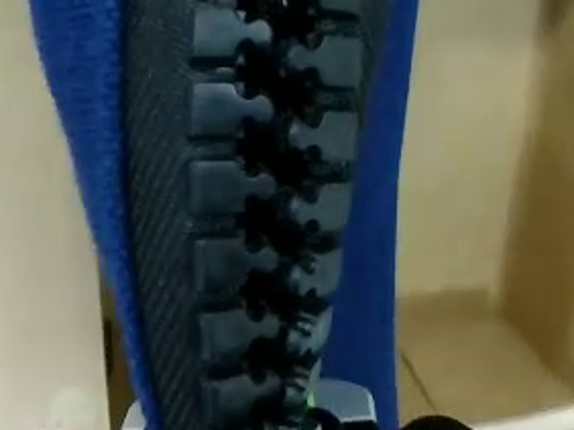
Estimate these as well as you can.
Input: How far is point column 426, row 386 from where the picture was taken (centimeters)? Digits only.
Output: 27.4
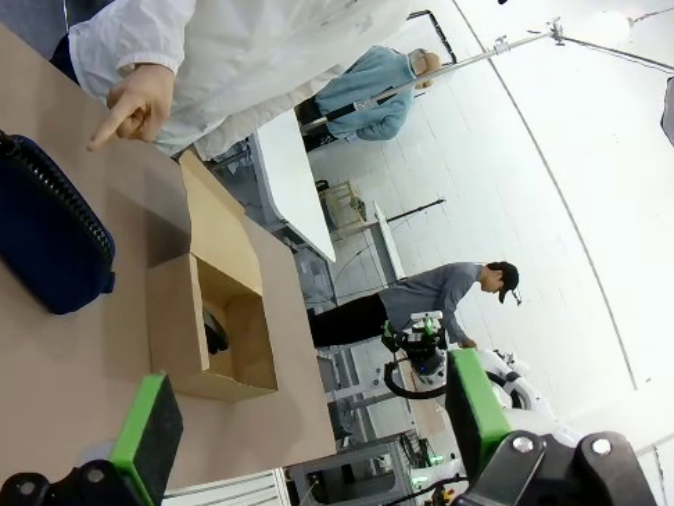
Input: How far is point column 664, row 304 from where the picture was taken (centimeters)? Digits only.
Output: 368.6
